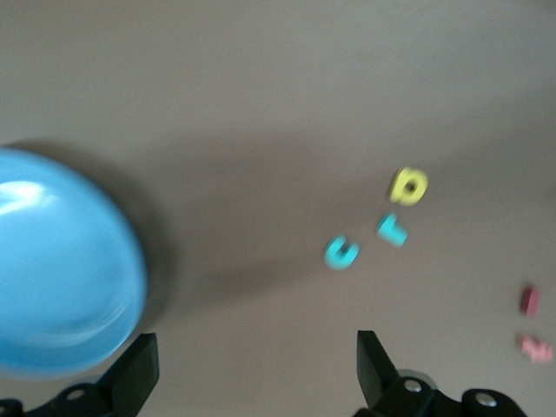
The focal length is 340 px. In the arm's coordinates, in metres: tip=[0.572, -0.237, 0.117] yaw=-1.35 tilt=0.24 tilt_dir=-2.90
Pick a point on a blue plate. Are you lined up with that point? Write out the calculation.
Blue plate: pixel (74, 273)
Where the gripper would land: (267, 235)
Gap right in the image ≈ -0.168 m
Gap up in the image ≈ -0.029 m
Image right, in the arm's axes = (cos(yaw), sin(yaw)) = (cos(-1.35), sin(-1.35)) = (0.219, -0.976)
Image up, in the arm's axes = (-sin(yaw), cos(yaw)) = (0.976, 0.219)
Move = gap right × image right + gap up × image up = -0.168 × (0.219, -0.976) + (-0.029) × (0.976, 0.219) = (-0.065, 0.158) m
Target = tip + move = (0.572, -0.237) + (-0.065, 0.158) = (0.507, -0.079) m
Length of the move = √((-0.065)² + 0.158²) = 0.171 m
Lined up (within 0.02 m)? 0.171 ≥ 0.02, so no
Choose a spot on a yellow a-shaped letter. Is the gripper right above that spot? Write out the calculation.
Yellow a-shaped letter: pixel (410, 182)
Where the gripper would land: (267, 235)
Gap right in the image ≈ 0.118 m
Gap up in the image ≈ 0.043 m
Image right, in the arm's axes = (cos(yaw), sin(yaw)) = (cos(-1.35), sin(-1.35)) = (0.219, -0.976)
Image up, in the arm's axes = (-sin(yaw), cos(yaw)) = (0.976, 0.219)
Move = gap right × image right + gap up × image up = 0.118 × (0.219, -0.976) + 0.043 × (0.976, 0.219) = (0.068, -0.106) m
Target = tip + move = (0.572, -0.237) + (0.068, -0.106) = (0.640, -0.343) m
Length of the move = √(0.068² + (-0.106)²) = 0.126 m
Lined up (within 0.02 m)? 0.126 ≥ 0.02, so no
